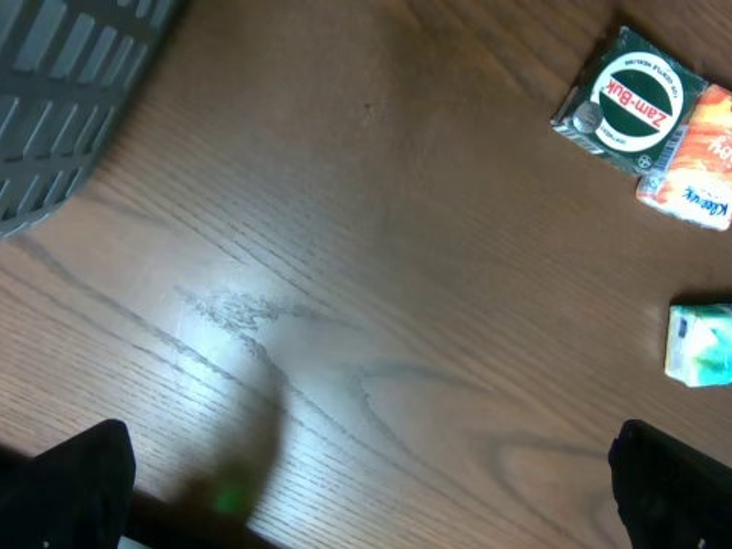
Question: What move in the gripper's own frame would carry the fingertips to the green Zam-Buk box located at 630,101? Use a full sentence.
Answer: Seen from the gripper's frame, the fingertips reach the green Zam-Buk box located at 630,101 by moving 0.154 m right, 0.037 m up and 0.233 m forward.

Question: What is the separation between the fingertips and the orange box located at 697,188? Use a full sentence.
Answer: The Euclidean distance from the gripper fingertips to the orange box located at 697,188 is 0.295 m.

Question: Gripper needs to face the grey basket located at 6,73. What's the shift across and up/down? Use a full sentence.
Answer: The sideways and vertical offset from the gripper's axis to the grey basket located at 6,73 is 0.120 m left and 0.061 m up.

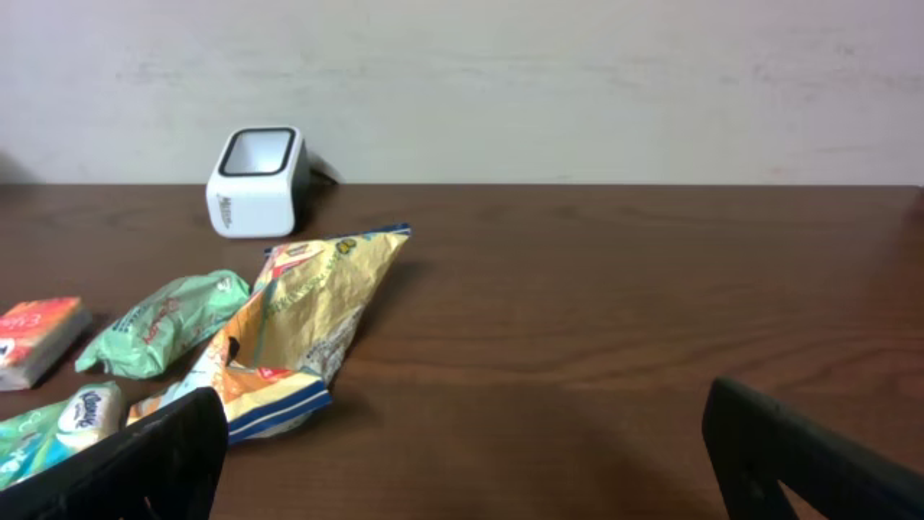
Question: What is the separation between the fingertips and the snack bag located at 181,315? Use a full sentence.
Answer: The Euclidean distance from the gripper fingertips to the snack bag located at 181,315 is 0.321 m.

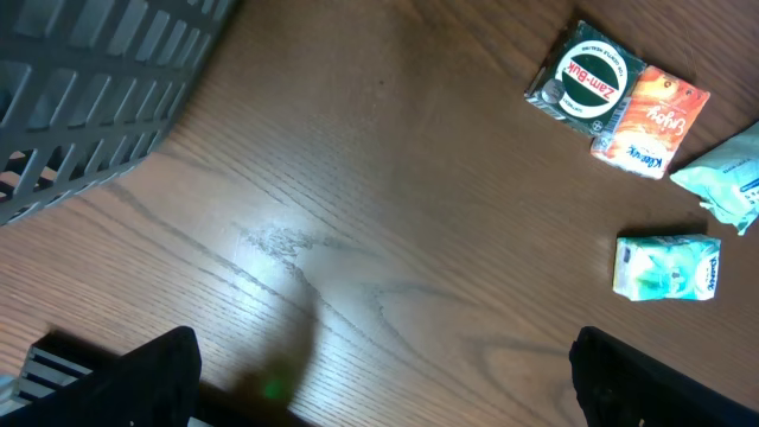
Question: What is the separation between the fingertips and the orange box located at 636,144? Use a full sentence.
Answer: The Euclidean distance from the gripper fingertips to the orange box located at 636,144 is 0.294 m.

